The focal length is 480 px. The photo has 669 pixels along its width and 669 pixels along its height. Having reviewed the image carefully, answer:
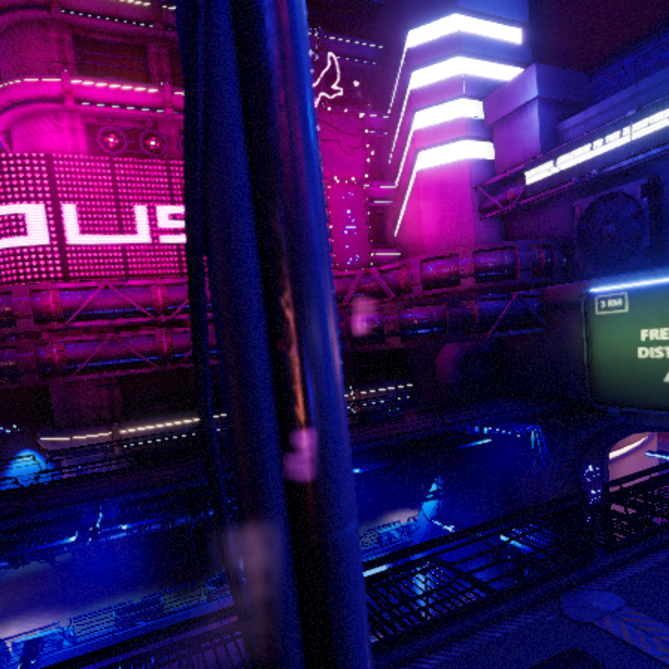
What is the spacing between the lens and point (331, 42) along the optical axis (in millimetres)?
33062

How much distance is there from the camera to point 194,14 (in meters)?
0.52

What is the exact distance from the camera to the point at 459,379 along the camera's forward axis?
27.4 meters

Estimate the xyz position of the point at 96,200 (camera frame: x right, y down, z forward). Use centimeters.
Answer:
(-1252, -690, 2587)

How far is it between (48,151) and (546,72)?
90.3 feet

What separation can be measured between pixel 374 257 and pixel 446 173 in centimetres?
691

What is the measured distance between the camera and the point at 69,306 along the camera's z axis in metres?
23.9

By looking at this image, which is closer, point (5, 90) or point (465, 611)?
point (465, 611)

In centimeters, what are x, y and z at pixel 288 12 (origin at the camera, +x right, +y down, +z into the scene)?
(-5, -36, 57)

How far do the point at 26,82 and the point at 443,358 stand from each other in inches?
1044

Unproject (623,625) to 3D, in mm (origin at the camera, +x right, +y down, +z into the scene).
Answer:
(4071, 4104, 6345)

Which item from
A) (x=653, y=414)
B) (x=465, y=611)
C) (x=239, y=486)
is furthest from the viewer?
(x=653, y=414)

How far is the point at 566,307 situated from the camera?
80.0 feet

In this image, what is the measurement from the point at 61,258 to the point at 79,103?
8657 mm

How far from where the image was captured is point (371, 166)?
35.3 m

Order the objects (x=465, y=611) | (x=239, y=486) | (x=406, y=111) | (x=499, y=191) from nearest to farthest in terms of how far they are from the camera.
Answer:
(x=239, y=486) < (x=465, y=611) < (x=499, y=191) < (x=406, y=111)

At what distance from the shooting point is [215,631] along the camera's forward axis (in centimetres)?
528

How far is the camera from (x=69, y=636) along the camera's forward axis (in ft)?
66.7

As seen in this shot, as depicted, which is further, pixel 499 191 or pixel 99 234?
pixel 499 191

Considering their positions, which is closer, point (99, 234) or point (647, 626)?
point (647, 626)

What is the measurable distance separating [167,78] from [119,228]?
9.80 m

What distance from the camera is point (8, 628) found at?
23032 millimetres

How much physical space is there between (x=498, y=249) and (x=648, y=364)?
954 centimetres
